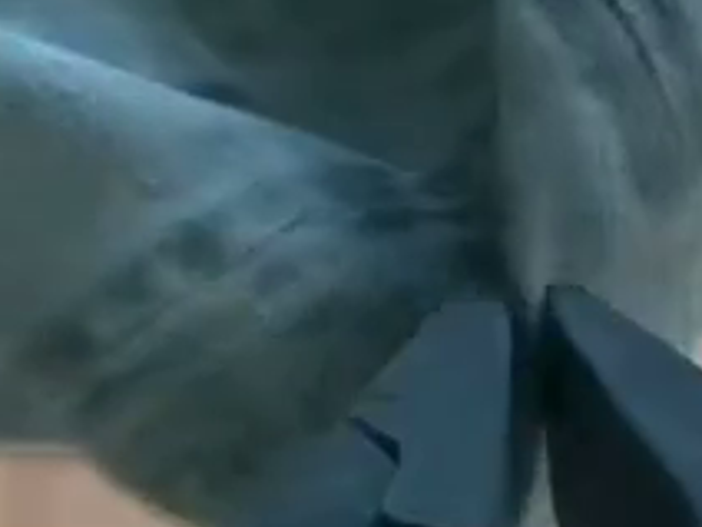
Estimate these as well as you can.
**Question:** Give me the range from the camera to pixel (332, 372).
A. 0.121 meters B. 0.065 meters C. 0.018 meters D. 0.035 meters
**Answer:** A

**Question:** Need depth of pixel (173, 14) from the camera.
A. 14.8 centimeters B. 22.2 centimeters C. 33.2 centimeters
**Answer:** A

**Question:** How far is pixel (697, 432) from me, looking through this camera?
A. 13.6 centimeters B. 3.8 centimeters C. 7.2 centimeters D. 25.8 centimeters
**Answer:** C

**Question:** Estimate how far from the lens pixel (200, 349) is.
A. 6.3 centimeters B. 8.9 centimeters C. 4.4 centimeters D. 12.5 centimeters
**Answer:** D

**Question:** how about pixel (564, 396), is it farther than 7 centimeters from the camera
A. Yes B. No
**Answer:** A

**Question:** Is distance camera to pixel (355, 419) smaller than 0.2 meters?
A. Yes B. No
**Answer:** A

